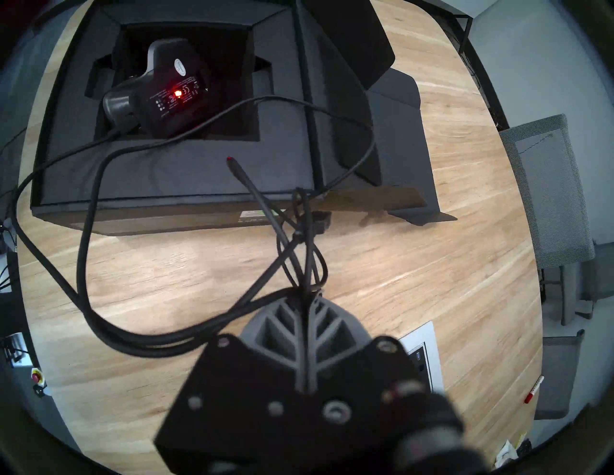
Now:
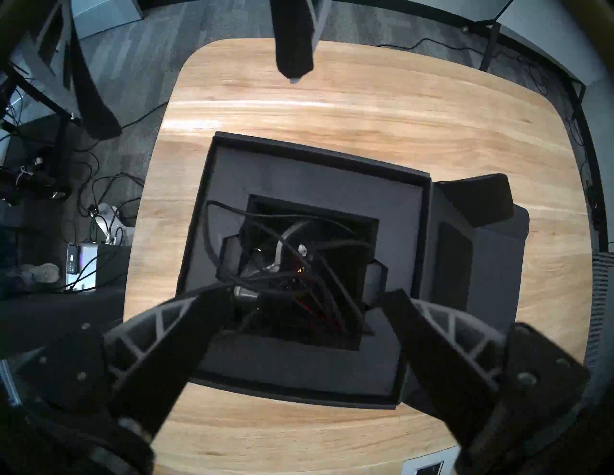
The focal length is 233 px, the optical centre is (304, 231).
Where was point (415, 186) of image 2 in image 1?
[282, 5]
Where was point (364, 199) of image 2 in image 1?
[234, 13]
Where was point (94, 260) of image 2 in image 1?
[7, 270]
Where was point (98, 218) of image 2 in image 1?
[6, 237]
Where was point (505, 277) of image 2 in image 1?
[411, 139]
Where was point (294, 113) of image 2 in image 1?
hidden
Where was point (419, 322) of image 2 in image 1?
on the gripper
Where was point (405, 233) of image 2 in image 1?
[282, 36]
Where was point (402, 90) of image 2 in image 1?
out of view
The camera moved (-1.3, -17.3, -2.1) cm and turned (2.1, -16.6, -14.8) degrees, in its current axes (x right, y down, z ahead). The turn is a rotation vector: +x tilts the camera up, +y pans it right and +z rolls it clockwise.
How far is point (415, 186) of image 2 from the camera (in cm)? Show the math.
Same point in image 1: (282, 5)
Lens distortion: too large to triangulate
Estimated depth ~ 22.4 cm
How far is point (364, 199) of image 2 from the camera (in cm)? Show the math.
Same point in image 1: (234, 13)
Lens distortion: too large to triangulate
Estimated depth ~ 21.8 cm
